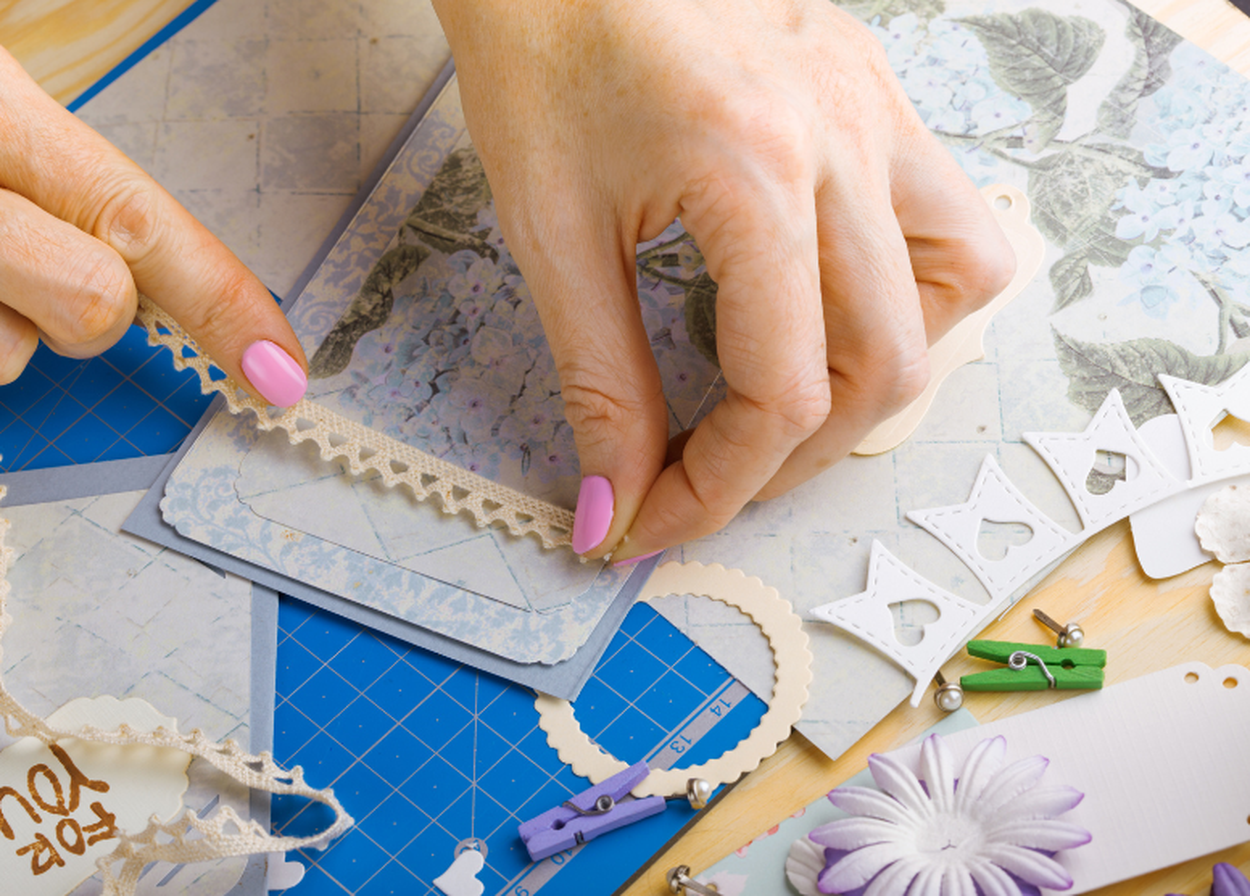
What's the physical length of the green clothespin @ [1034, 667]? Give it in cm. Return JSON.
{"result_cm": 2.8}
Find the distance between the beige lace trim @ [369, 448] and the camera. Give it in cm. Return JSON.
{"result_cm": 26.0}
Can you estimate how wide the green clothespin @ [1034, 667] actually is? Give it in cm. Return JSON.
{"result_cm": 0.9}
I'm curious how wide the purple clothespin @ [590, 814] is. Give it in cm. Return JSON.
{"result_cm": 0.9}
How long is the purple clothespin @ [590, 814] physically? Give it in cm. Return JSON.
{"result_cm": 2.9}
